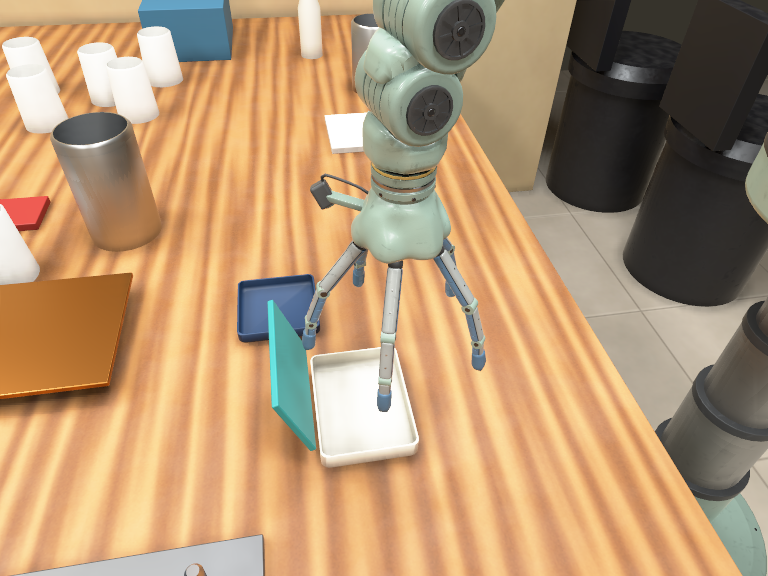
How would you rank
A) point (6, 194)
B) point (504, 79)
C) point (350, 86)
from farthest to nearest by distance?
point (504, 79), point (350, 86), point (6, 194)

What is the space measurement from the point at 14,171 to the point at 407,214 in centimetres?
102.8

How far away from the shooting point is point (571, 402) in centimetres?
76.4

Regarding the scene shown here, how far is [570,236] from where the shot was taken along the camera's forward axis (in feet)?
7.639

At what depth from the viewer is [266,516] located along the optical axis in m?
0.640

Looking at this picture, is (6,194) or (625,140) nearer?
(6,194)

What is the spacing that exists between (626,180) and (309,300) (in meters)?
1.899

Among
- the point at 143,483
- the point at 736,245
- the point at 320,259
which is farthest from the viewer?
the point at 736,245

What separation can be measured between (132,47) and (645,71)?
5.695 ft

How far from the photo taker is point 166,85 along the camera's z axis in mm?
1471

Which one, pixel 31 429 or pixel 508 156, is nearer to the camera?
pixel 31 429

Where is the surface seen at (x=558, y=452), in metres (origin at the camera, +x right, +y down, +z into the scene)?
(0.218, 0.206, 0.708)

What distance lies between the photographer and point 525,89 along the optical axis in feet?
7.330

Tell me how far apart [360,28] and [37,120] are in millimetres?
761

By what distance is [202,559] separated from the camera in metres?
0.592

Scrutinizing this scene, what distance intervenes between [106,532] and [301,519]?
0.213 m

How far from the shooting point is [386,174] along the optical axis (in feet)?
1.601

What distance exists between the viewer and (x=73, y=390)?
2.498 feet

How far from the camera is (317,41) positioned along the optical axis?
160.7cm

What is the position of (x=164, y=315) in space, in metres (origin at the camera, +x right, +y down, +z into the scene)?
(-0.336, 0.042, 0.868)

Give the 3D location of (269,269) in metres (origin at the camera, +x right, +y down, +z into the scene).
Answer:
(-0.192, -0.031, 0.952)

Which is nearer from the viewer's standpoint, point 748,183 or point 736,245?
point 748,183

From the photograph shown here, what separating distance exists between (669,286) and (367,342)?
1593mm
